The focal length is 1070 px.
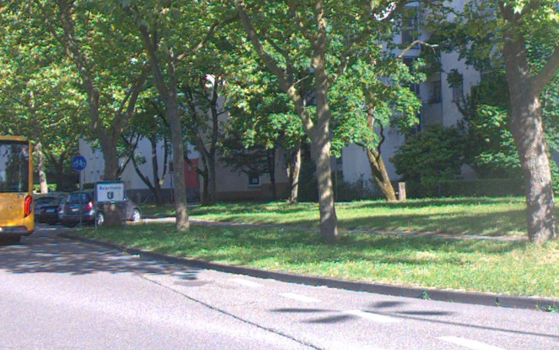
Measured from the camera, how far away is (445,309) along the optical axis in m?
13.4

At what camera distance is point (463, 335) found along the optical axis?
1092 centimetres

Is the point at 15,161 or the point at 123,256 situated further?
the point at 15,161

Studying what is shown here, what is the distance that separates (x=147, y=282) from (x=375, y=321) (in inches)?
287

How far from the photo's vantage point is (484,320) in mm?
12200

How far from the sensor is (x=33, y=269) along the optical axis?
76.2 feet

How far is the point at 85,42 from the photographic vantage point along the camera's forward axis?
40.1 m

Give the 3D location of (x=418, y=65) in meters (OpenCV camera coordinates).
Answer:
(6.78, -5.08, 51.73)

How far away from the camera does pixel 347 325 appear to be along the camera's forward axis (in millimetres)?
12111

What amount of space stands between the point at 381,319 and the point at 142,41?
92.5ft

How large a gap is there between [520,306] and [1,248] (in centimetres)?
2109

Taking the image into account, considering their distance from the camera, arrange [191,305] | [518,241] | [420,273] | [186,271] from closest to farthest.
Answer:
[191,305] < [420,273] < [186,271] < [518,241]

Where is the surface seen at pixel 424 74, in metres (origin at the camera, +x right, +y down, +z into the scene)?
(7.03, -4.64, 51.65)

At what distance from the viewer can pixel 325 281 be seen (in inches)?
698

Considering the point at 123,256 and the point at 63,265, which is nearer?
the point at 63,265

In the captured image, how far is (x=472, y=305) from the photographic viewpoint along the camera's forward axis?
13709 millimetres

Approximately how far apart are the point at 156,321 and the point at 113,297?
3.45 m

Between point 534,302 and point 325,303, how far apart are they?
284 cm

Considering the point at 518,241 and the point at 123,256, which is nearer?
the point at 518,241

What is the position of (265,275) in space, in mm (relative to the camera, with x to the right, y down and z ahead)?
(-240, 1719, 19423)

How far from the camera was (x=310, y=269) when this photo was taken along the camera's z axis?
726 inches

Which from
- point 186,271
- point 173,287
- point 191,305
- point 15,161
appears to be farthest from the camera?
point 15,161

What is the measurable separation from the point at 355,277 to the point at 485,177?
32.1 m
